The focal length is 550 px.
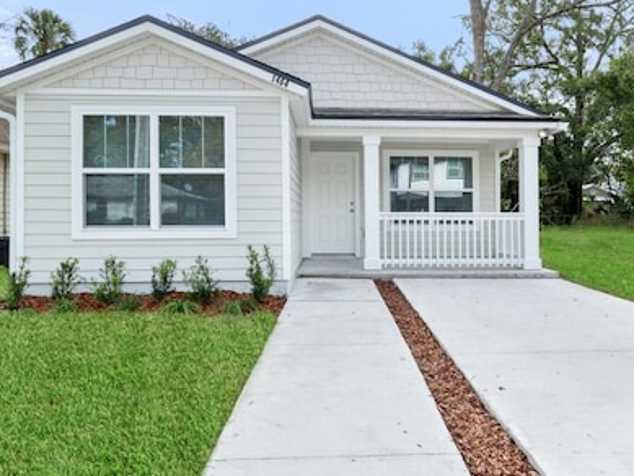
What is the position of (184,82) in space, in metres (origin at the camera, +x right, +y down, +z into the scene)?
(-1.78, -2.14, 7.59)

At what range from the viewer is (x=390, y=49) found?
11.2m

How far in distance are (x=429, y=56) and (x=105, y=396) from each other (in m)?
26.0

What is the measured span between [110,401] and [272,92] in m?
4.96

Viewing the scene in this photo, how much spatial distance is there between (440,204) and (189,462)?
9.33 meters

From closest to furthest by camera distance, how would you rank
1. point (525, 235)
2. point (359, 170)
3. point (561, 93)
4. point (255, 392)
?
point (255, 392) < point (525, 235) < point (359, 170) < point (561, 93)

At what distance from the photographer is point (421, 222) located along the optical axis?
10158 mm

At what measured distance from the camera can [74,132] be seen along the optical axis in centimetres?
757

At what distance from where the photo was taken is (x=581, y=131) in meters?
24.5

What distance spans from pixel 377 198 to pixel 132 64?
444cm

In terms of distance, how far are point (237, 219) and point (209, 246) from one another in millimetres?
537

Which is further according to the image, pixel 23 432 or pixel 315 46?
pixel 315 46

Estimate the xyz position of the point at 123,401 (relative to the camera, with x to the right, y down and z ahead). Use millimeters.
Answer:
(-1274, 1078, 3837)

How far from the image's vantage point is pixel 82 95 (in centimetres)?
757

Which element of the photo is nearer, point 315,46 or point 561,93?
point 315,46

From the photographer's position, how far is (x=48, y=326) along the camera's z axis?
6294 mm

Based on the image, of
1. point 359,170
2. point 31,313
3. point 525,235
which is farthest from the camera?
point 359,170

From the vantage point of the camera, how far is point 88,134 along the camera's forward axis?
765 cm

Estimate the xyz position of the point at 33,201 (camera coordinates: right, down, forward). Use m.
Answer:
(-3.76, -0.51, 7.66)

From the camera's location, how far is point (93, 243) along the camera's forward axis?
7.73 metres

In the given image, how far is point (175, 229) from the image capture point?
7.75 meters

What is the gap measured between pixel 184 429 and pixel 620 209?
2670 centimetres

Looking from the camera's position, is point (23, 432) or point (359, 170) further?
point (359, 170)
